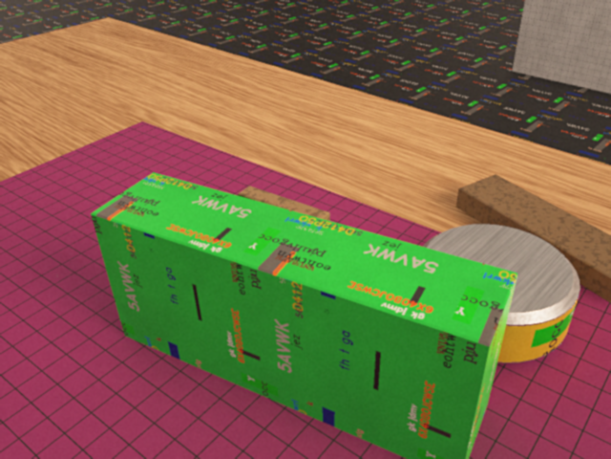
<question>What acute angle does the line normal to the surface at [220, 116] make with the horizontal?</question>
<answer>About 90 degrees</answer>
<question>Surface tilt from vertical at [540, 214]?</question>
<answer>About 90 degrees</answer>
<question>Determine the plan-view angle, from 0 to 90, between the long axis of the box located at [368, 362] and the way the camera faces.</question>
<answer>About 60 degrees</answer>
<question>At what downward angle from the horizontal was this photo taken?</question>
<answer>About 34 degrees</answer>
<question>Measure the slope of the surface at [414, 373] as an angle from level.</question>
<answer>About 90 degrees</answer>
